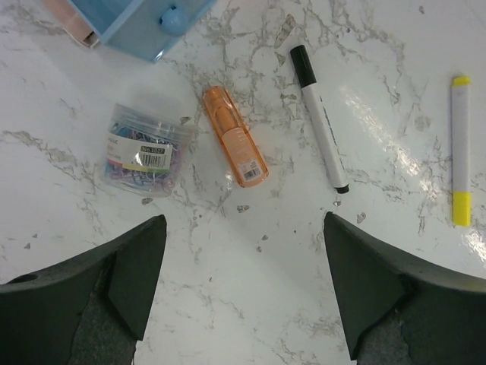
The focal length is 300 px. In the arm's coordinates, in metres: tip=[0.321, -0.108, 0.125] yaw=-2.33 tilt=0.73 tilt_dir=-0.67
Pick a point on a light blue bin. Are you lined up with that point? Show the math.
Light blue bin: at (142, 28)
Where the gripper would land if lowered straight down: (254, 188)
Offset right in the image ~ -0.067 m
Offset up in the image ~ 0.110 m
Image right, in the arm's axes = (cos(yaw), sin(yaw)) = (cos(-2.33), sin(-2.33)) = (-0.688, -0.725)
Image up, in the arm's axes = (-sin(yaw), cos(yaw)) = (0.725, -0.688)
Move = offset right * image right + offset up * image up = -0.067 * (-0.688, -0.725) + 0.110 * (0.725, -0.688) = (0.126, -0.027) m
New position = tip + move = (0.321, -0.108) + (0.126, -0.027) = (0.447, -0.135) m
Distance to move = sqrt(0.126**2 + (-0.027)**2) = 0.129 m
Lined up (within 0.02 m)? 0.129 >= 0.02, so no
